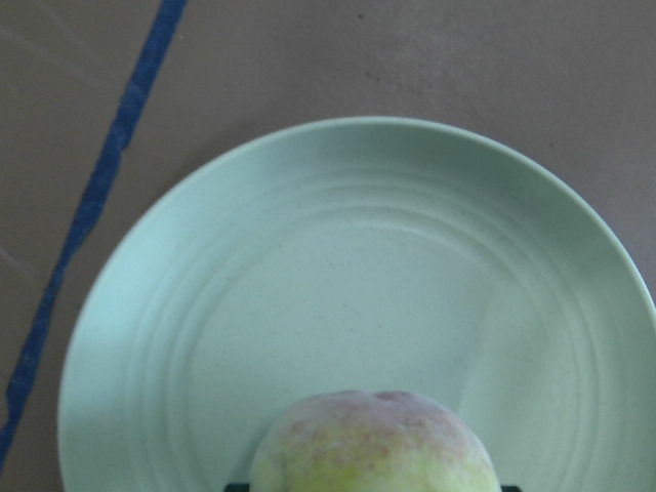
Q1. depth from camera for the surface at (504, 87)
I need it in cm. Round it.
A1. 21 cm.

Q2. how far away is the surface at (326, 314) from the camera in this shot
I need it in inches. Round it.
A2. 8 in.

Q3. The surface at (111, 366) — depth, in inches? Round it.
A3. 7 in.

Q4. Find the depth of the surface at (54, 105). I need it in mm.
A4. 198 mm.

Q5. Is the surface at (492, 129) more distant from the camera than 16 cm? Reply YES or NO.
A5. YES.

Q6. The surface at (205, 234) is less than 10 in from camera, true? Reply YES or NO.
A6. YES.

